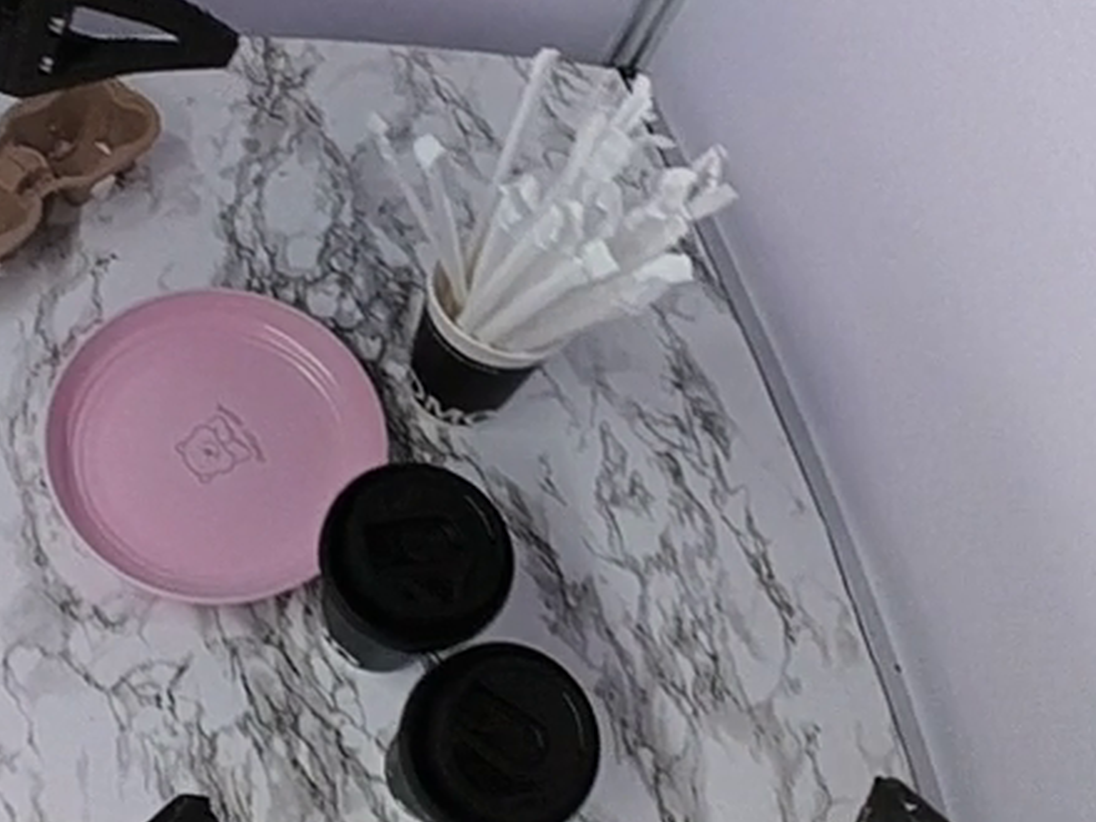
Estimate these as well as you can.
What's the minimum gripper opening that fits around the black lid at (417, 551)?
[A] 0.034 metres
[B] 0.124 metres
[C] 0.081 metres
[D] 0.053 metres
C
Depth estimate for the black lid at (417, 551), please.
[A] 0.365 metres
[B] 0.191 metres
A
depth of the pink plate at (212, 417)
[A] 1.042 metres
[B] 0.484 metres
B
